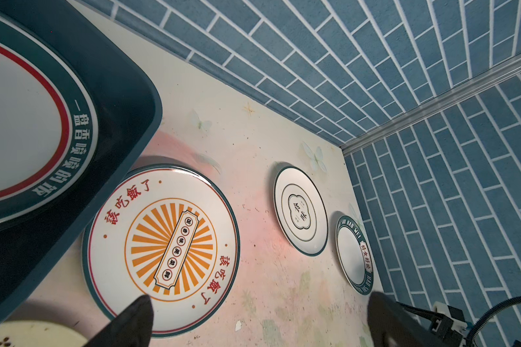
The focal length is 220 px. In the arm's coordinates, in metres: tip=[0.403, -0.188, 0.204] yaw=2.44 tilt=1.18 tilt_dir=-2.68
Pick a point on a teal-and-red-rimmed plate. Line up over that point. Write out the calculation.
Teal-and-red-rimmed plate: pixel (162, 238)
Spot straight below the gripper: (118, 314)
Gap right in the picture ≈ 0.024 m
Gap up in the picture ≈ 0.072 m
Picture right, in the arm's axes = (cos(yaw), sin(yaw)) = (cos(2.44), sin(2.44)) = (-0.764, 0.645)
Picture up, in the arm's axes = (-sin(yaw), cos(yaw)) = (-0.645, -0.764)
Move = gap right × picture right + gap up × picture up = 0.024 × (-0.764, 0.645) + 0.072 × (-0.645, -0.764) = (-0.065, -0.040) m
Goal = tip + move = (0.403, -0.188) + (-0.065, -0.040) = (0.338, -0.228) m
Length of the move = √((-0.065)² + (-0.040)²) = 0.076 m
Lined up already (within 0.02 m)? 0.076 ≥ 0.02, so no
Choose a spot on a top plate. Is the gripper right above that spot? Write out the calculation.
Top plate: pixel (299, 205)
Spot straight below the gripper: (118, 314)
Gap right in the picture ≈ 0.298 m
Gap up in the picture ≈ 0.191 m
Picture right, in the arm's axes = (cos(yaw), sin(yaw)) = (cos(2.44), sin(2.44)) = (-0.764, 0.645)
Picture up, in the arm's axes = (-sin(yaw), cos(yaw)) = (-0.645, -0.764)
Move = gap right × picture right + gap up × picture up = 0.298 × (-0.764, 0.645) + 0.191 × (-0.645, -0.764) = (-0.351, 0.046) m
Goal = tip + move = (0.403, -0.188) + (-0.351, 0.046) = (0.052, -0.142) m
Length of the move = √((-0.351)² + 0.046²) = 0.354 m
Lined up (within 0.02 m)? 0.354 ≥ 0.02, so no
